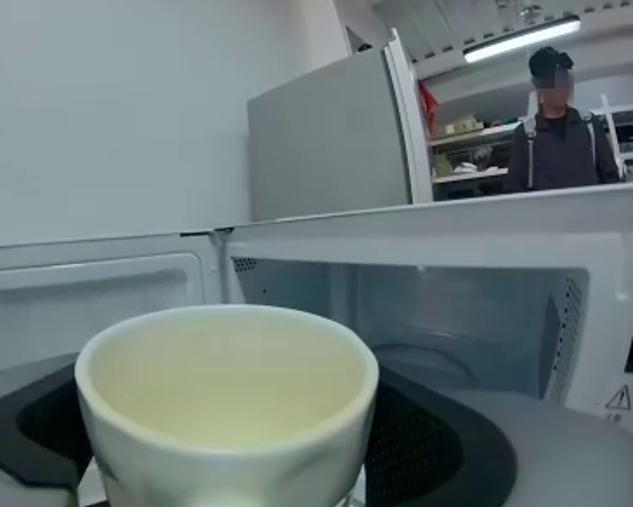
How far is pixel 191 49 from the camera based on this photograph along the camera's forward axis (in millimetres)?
746

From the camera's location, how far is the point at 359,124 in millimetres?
671

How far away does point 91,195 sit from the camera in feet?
1.706

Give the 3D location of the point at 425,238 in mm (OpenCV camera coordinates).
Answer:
(59, -7, 146)

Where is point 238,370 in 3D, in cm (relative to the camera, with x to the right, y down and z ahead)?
(-3.3, 5.4, 11.1)

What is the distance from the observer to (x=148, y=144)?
0.645 metres

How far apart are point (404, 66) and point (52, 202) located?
963 millimetres

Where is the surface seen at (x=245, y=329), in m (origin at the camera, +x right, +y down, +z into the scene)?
(-0.030, 0.034, 0.111)

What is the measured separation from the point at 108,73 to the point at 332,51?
1.172m

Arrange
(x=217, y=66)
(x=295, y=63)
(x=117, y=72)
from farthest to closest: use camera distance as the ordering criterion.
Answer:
1. (x=295, y=63)
2. (x=217, y=66)
3. (x=117, y=72)

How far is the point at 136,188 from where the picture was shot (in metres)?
0.622

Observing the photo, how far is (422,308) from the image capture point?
42.0 centimetres

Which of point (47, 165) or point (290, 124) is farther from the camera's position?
point (290, 124)

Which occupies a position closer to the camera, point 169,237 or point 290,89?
point 169,237

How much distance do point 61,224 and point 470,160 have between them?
365.0 cm

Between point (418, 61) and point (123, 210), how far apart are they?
3.548 meters

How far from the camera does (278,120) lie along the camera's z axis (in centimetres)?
77.6

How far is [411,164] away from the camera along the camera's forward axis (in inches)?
24.51

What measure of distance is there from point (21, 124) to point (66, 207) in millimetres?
272

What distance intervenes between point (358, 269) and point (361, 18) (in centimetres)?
190.9

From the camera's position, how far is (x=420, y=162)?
24.02 inches

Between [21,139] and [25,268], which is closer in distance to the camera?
[25,268]

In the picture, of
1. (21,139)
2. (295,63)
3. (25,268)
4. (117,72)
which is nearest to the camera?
(25,268)
